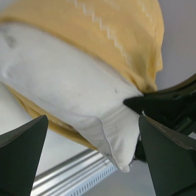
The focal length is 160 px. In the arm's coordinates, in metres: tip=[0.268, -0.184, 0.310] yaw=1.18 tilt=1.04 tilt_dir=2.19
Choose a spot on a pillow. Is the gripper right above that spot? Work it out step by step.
Pillow: pixel (51, 75)
Going straight down, the gripper lands at: (5, 100)
Error right in the image ≈ 0.013 m
Error up in the image ≈ 0.044 m
Image right, in the arm's axes = (cos(yaw), sin(yaw)) = (cos(1.18), sin(1.18)) = (0.381, 0.925)
Image up, in the arm's axes = (-sin(yaw), cos(yaw)) = (-0.925, 0.381)
Move = error right * image right + error up * image up = 0.013 * (0.381, 0.925) + 0.044 * (-0.925, 0.381) = (-0.036, 0.029) m
Goal = tip + move = (0.268, -0.184) + (-0.036, 0.029) = (0.232, -0.155) m
Distance to move = sqrt((-0.036)^2 + 0.029^2) = 0.046 m
Lined up (within 0.02 m)? 0.046 >= 0.02, so no
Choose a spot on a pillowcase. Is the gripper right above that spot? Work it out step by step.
Pillowcase: pixel (122, 34)
Going straight down, the gripper lands at: (5, 100)
Error right in the image ≈ 0.127 m
Error up in the image ≈ 0.118 m
Image right, in the arm's axes = (cos(yaw), sin(yaw)) = (cos(1.18), sin(1.18)) = (0.381, 0.925)
Image up, in the arm's axes = (-sin(yaw), cos(yaw)) = (-0.925, 0.381)
Move = error right * image right + error up * image up = 0.127 * (0.381, 0.925) + 0.118 * (-0.925, 0.381) = (-0.061, 0.162) m
Goal = tip + move = (0.268, -0.184) + (-0.061, 0.162) = (0.207, -0.022) m
Distance to move = sqrt((-0.061)^2 + 0.162^2) = 0.173 m
Lined up (within 0.02 m)? 0.173 >= 0.02, so no
